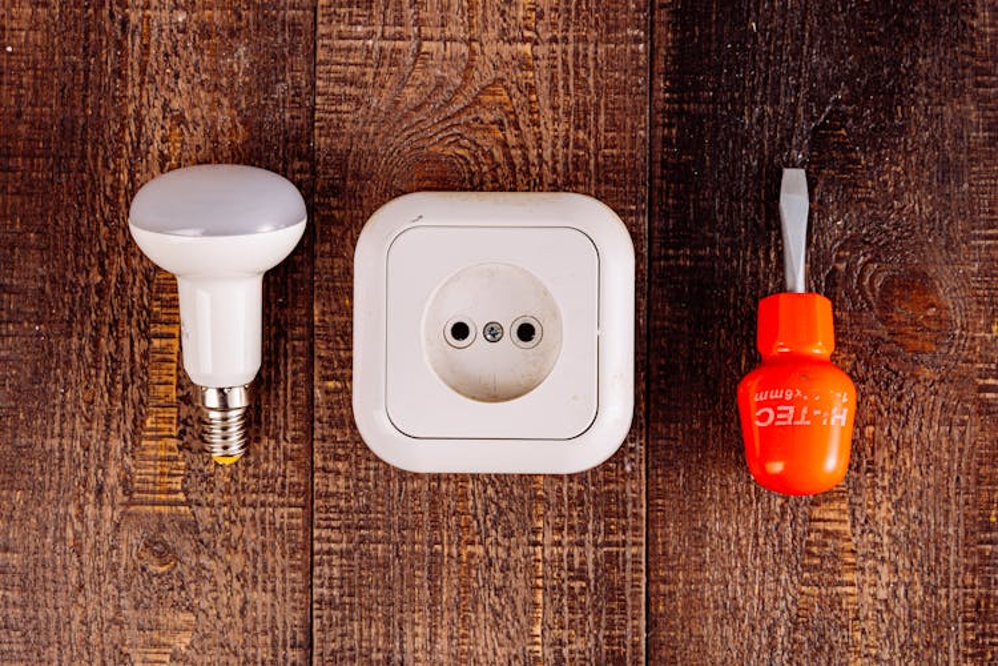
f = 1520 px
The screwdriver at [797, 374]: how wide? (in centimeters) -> Roughly 3 centimeters.
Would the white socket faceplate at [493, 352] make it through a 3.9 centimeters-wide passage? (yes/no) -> no
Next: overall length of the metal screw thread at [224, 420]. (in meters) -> It measures roughly 0.02 meters.
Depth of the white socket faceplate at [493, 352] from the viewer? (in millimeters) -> Estimated at 453 millimeters.
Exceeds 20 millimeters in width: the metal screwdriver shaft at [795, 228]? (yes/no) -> no
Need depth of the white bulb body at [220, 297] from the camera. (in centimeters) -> About 44 centimeters from the camera.
